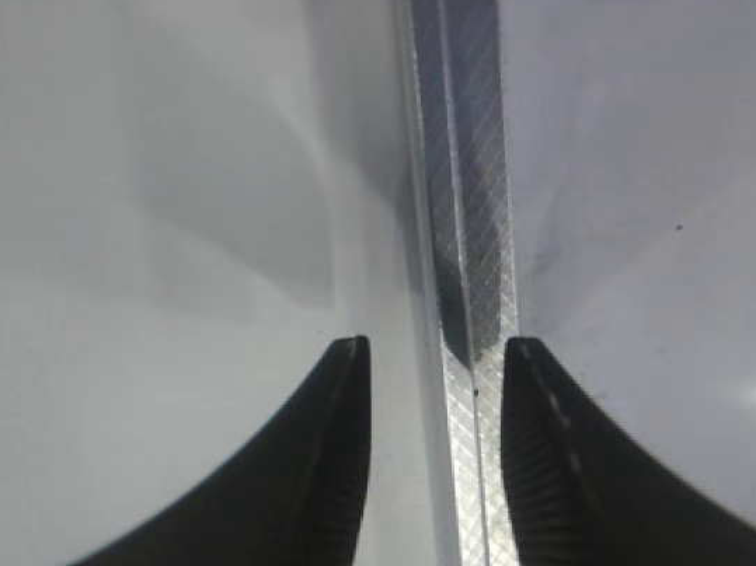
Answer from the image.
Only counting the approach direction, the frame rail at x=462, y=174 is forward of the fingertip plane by 3.2 cm.
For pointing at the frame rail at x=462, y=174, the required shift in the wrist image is up.
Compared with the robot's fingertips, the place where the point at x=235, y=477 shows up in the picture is lower.
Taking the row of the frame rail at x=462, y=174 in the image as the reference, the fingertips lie below it.
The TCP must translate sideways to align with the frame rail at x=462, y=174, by 0.5 cm right.
